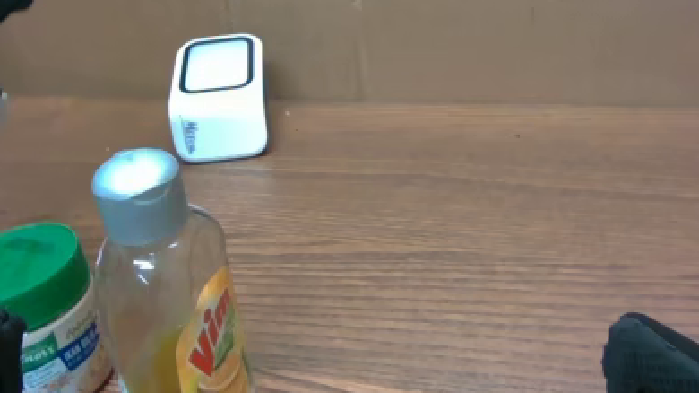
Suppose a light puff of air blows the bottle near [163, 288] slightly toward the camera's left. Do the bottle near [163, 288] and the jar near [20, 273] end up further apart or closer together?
closer together

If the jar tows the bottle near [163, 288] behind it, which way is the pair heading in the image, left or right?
left

